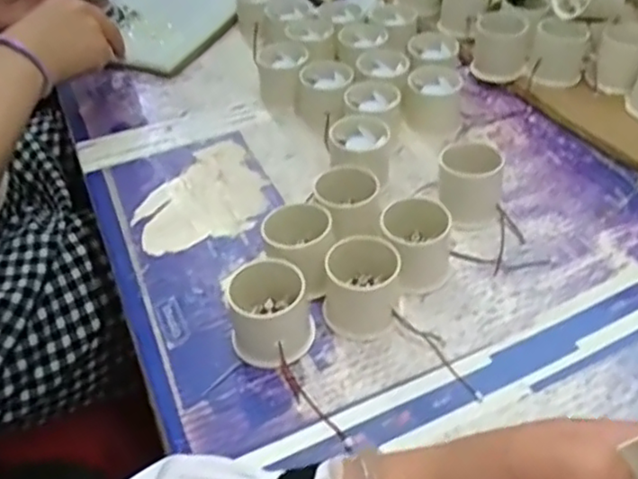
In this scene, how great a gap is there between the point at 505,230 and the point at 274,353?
0.692 feet

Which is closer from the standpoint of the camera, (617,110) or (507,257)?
(507,257)

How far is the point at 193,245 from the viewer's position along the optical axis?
0.536 metres

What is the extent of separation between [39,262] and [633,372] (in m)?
0.531

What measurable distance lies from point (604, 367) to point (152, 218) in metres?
0.370

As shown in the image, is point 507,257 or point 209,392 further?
point 507,257

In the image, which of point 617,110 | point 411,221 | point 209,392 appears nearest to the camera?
point 209,392

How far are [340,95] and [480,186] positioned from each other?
0.593 feet

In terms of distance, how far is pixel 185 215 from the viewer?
55.7cm

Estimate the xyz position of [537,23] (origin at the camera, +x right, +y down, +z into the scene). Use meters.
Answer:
(0.219, -0.216, 0.648)

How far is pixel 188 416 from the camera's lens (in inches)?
16.66

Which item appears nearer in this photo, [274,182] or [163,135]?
[274,182]

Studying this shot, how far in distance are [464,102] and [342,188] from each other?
0.219 meters

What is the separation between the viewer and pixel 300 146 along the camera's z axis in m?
0.629

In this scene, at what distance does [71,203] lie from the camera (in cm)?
72.3

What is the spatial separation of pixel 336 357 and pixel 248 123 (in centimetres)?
30.5

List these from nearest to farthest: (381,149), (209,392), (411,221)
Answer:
(209,392) → (411,221) → (381,149)

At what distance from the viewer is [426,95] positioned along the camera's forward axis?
62.7 centimetres

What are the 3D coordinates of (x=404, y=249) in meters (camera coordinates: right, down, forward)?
(0.062, 0.007, 0.474)

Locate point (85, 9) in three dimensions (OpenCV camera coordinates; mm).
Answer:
(-221, -218, 640)

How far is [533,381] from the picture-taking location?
0.423 metres

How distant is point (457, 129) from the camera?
0.633 meters

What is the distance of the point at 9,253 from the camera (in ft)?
2.166
